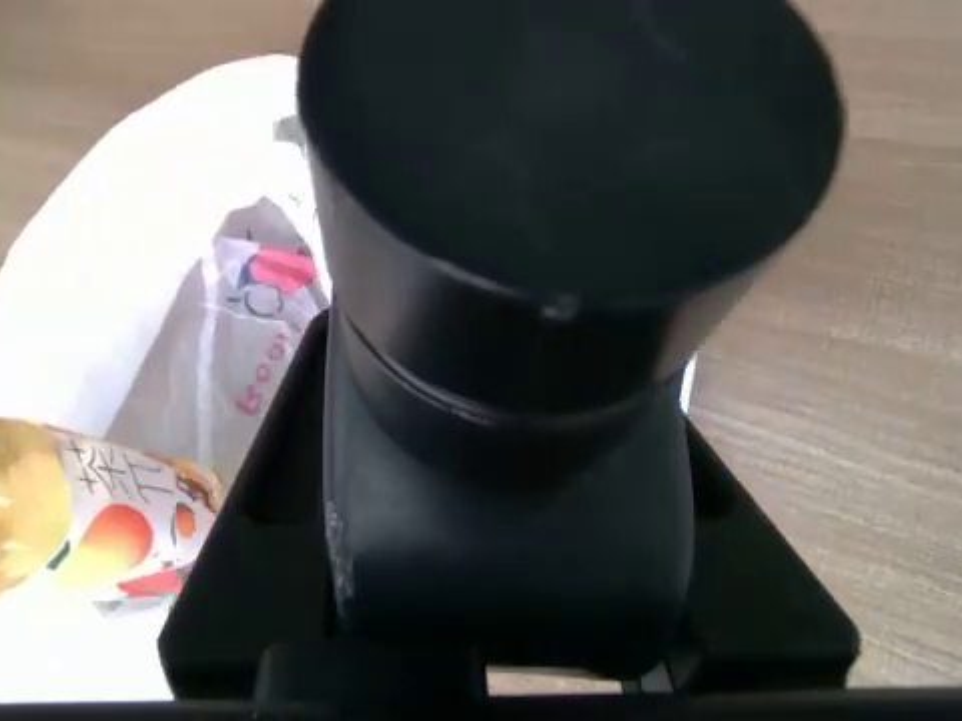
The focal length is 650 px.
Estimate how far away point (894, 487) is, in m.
0.27
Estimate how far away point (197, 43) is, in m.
0.51
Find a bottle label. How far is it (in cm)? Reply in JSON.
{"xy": [145, 497], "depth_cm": 28.4}
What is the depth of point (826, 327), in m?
0.29
